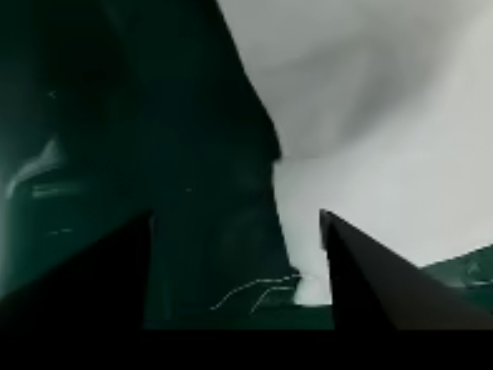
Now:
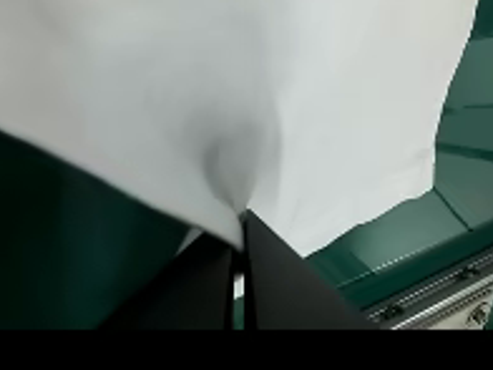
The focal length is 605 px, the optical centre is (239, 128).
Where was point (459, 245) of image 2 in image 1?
out of view
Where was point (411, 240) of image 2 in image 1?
out of view
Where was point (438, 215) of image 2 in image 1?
out of view
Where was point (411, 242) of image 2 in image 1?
out of view
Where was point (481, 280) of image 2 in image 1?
out of view
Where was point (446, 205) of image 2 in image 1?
out of view
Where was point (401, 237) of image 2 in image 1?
out of view
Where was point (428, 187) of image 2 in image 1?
out of view
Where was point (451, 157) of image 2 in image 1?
out of view
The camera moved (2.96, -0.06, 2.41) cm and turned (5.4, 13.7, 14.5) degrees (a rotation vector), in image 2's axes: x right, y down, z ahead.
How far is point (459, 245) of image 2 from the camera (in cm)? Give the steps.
Same point in image 1: out of view, so can't triangulate
Depth by eye ≈ 38.4 cm
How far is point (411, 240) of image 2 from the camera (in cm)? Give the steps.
Same point in image 1: out of view, so can't triangulate
Depth by eye ≈ 34.8 cm
